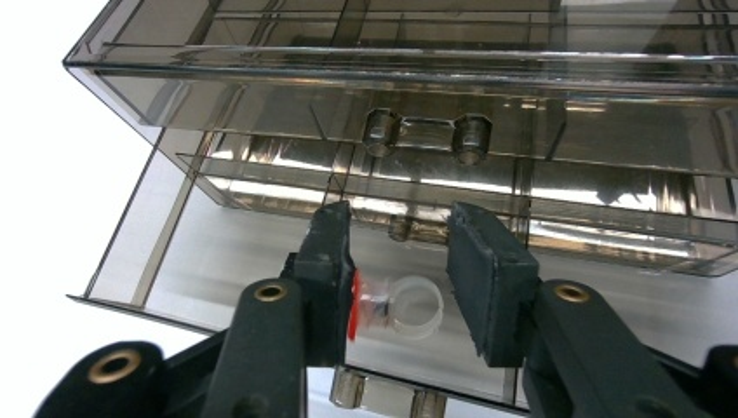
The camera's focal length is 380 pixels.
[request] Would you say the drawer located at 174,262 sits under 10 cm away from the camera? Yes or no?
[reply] no
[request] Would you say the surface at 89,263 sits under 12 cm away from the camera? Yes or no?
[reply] no
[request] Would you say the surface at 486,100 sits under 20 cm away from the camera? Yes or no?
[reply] yes
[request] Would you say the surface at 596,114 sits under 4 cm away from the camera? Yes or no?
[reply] no
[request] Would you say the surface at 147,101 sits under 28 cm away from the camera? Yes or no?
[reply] yes
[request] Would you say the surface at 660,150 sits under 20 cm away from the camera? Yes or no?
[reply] yes
